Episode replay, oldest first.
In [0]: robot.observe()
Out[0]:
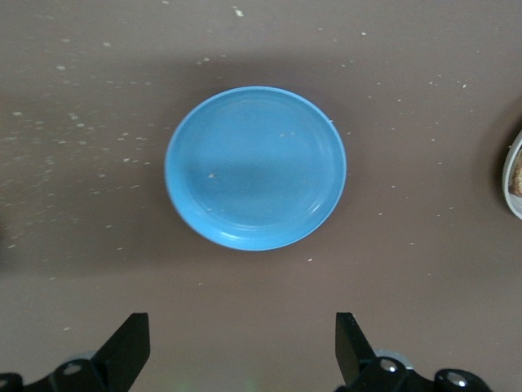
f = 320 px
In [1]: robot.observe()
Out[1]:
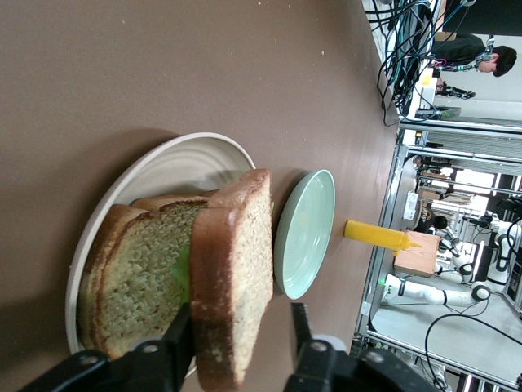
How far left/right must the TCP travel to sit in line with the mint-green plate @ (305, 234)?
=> right 3.0 inches
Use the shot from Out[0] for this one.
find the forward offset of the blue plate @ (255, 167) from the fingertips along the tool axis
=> approx. 8.2 inches
